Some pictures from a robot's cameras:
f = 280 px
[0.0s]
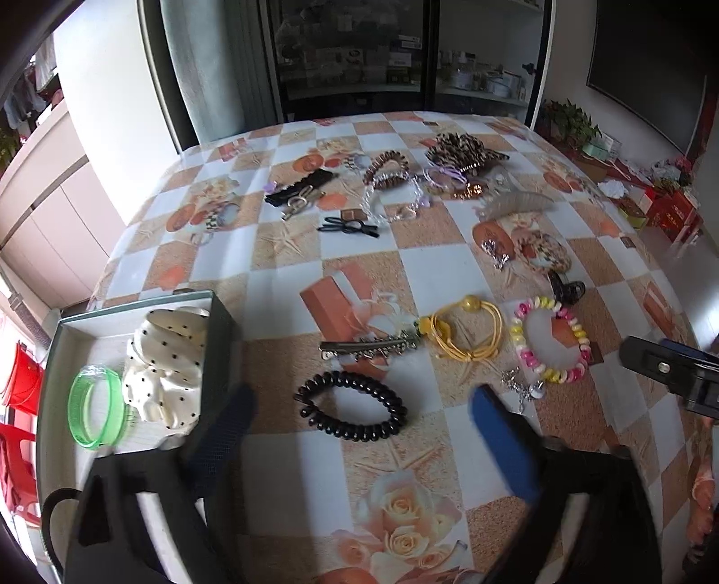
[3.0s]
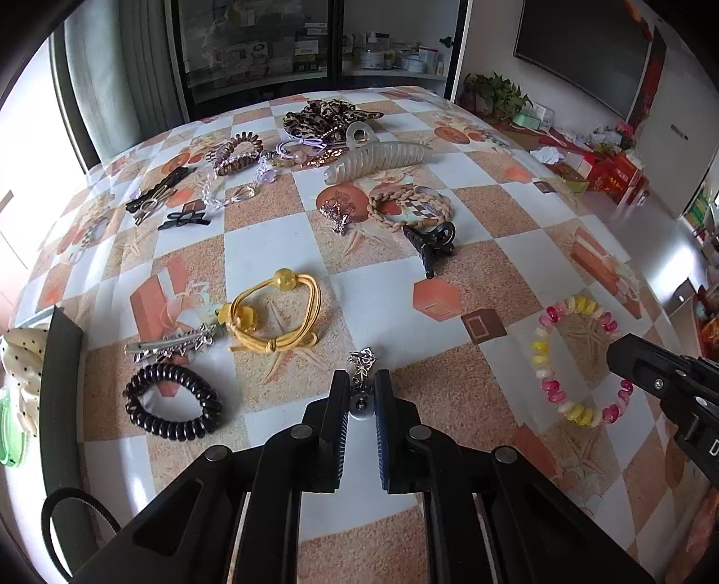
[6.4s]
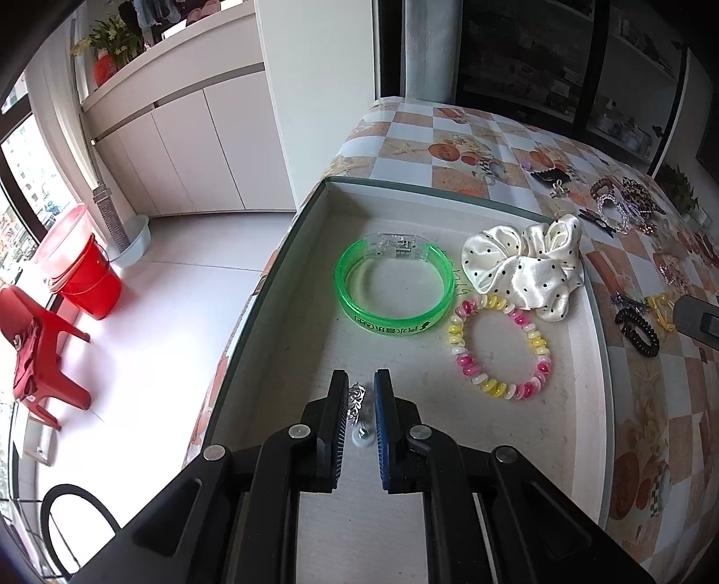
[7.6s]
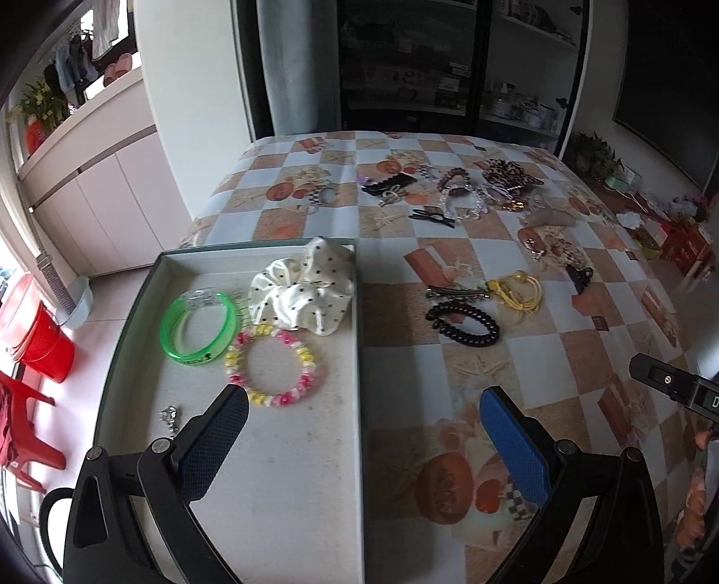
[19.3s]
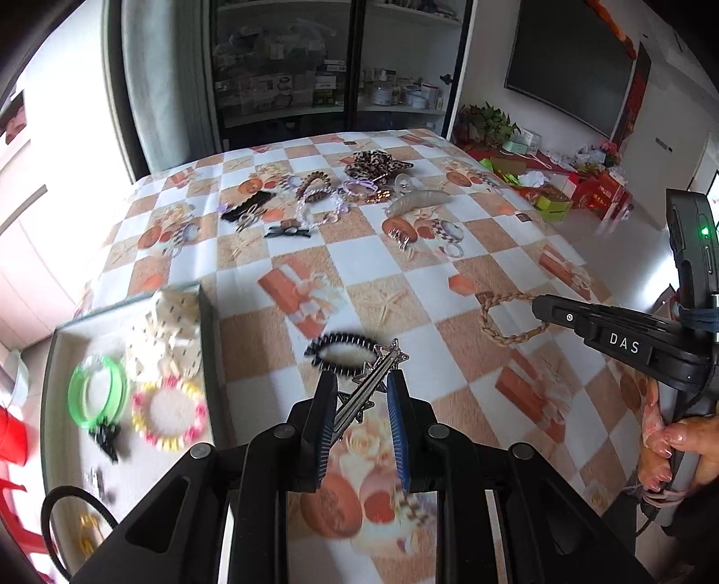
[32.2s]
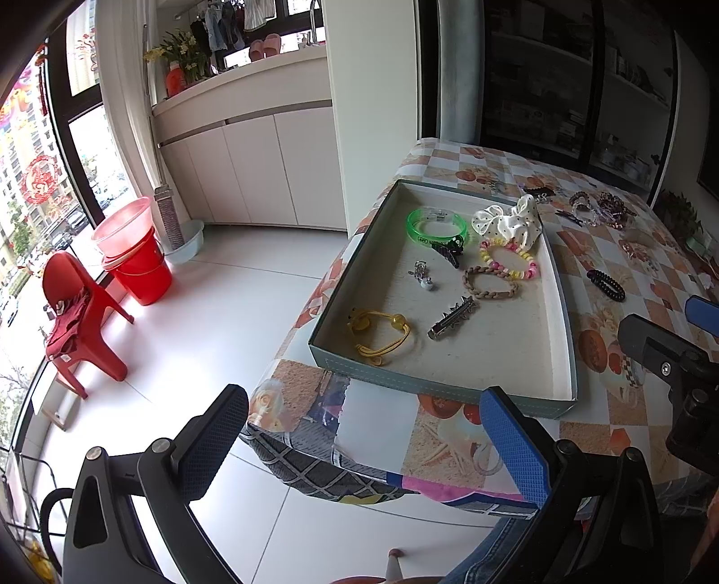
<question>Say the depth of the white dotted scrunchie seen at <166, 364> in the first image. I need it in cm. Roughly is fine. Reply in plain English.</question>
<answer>Its depth is about 13 cm.</answer>
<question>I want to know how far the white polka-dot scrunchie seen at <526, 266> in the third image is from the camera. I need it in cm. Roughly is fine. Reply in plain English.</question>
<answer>That's 15 cm.</answer>
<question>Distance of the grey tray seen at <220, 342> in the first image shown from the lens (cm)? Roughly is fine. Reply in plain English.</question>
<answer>It's about 16 cm away.</answer>
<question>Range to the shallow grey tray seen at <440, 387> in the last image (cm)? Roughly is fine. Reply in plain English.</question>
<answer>18 cm, roughly.</answer>
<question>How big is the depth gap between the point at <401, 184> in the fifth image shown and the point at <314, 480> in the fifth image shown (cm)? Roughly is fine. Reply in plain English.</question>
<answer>Around 30 cm, I think.</answer>
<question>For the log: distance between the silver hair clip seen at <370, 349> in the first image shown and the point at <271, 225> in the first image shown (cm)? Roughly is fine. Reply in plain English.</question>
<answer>Best guess: 16 cm.</answer>
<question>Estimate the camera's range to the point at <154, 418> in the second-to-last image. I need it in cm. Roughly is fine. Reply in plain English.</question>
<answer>17 cm.</answer>
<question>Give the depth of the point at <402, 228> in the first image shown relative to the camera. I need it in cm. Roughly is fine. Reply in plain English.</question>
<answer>The point at <402, 228> in the first image shown sits about 24 cm away.</answer>
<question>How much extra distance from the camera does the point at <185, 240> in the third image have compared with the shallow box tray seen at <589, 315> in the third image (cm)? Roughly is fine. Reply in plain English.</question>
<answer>Looks like 93 cm.</answer>
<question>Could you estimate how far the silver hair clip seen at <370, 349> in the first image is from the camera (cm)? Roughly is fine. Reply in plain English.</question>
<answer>It's about 17 cm away.</answer>
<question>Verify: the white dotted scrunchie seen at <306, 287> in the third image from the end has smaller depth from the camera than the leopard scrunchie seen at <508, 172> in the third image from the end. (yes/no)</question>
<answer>Yes</answer>
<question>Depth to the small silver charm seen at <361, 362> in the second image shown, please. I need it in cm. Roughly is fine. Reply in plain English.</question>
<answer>It's 13 cm away.</answer>
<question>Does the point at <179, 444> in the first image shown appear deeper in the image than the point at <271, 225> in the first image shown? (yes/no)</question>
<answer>No</answer>
